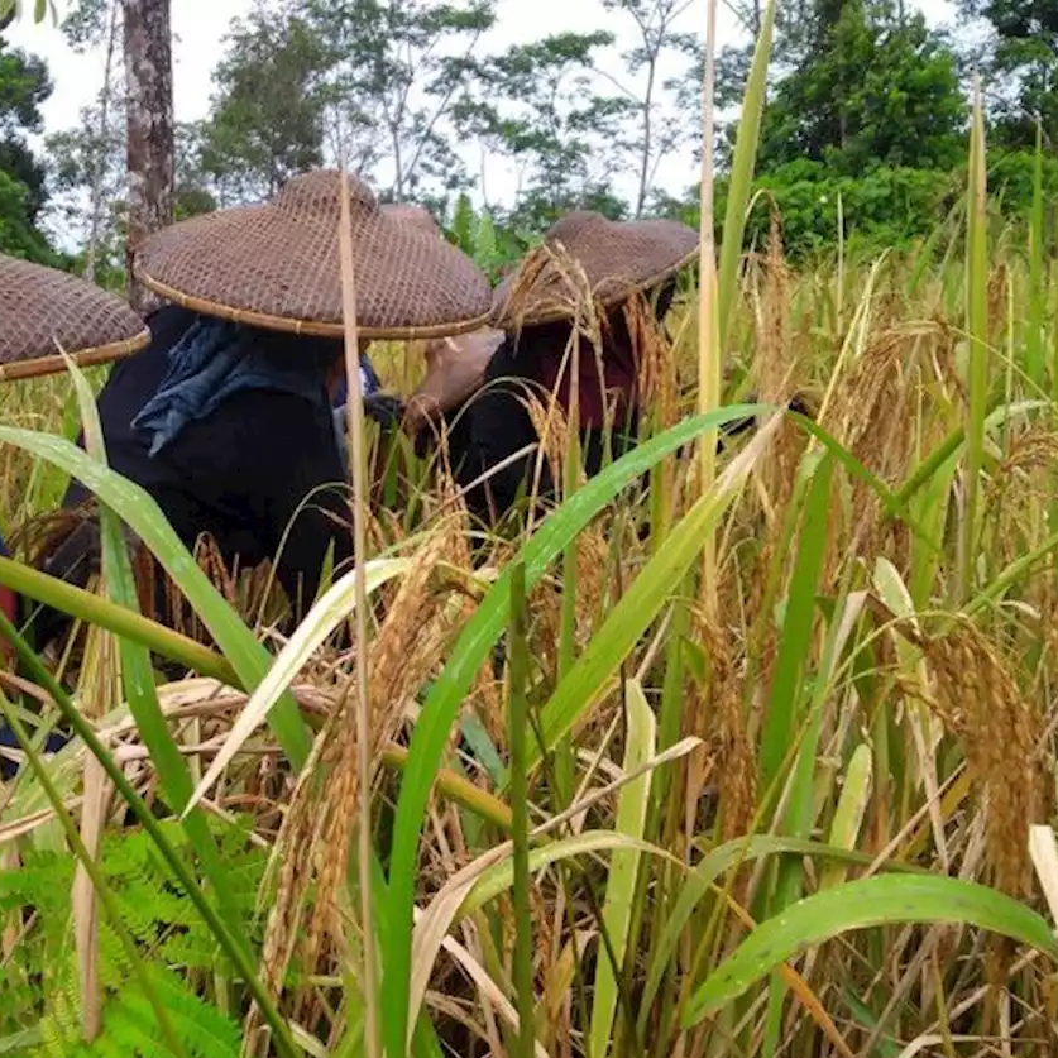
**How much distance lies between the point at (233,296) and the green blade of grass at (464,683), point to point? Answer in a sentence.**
The 3D distance between the point at (233,296) and the green blade of grass at (464,683) comes to 1.35 meters.

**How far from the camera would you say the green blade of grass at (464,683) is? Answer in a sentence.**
The green blade of grass at (464,683) lies at roughly 1.12 meters from the camera.

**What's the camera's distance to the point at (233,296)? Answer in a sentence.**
Along the camera's viewing axis, the point at (233,296) is 2.40 meters out.

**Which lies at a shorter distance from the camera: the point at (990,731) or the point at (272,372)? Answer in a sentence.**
Of the point at (272,372) and the point at (990,731), the one nearer the lens is the point at (990,731).

